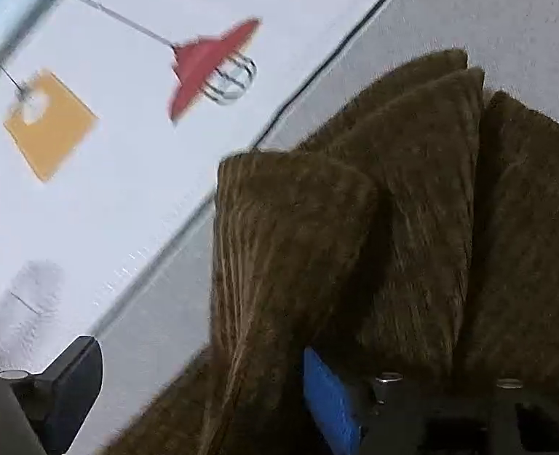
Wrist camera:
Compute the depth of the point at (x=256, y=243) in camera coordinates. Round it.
Estimated at 6 inches.
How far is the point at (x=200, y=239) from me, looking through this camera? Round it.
That's 10 inches.
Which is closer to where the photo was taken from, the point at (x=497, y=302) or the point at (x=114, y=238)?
Closer: the point at (x=497, y=302)
